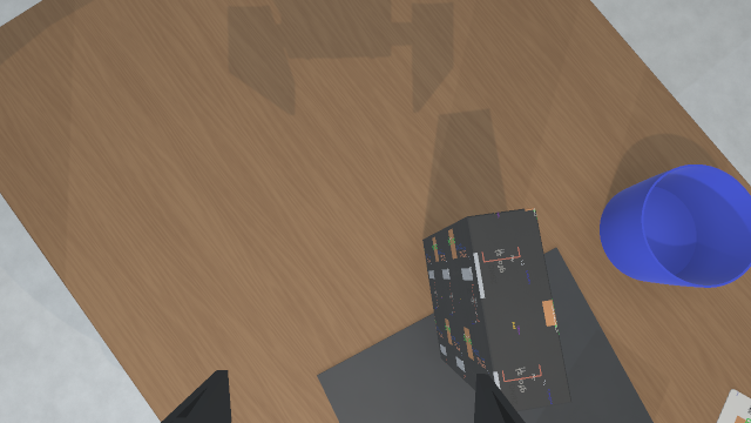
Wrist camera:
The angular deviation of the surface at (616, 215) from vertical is 4°.
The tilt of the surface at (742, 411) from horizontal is 0°.
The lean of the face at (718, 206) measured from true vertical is 3°.
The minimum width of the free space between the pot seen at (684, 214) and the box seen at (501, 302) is 12.8 centimetres.
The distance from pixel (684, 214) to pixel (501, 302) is 30.4 centimetres.
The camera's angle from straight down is 8°.
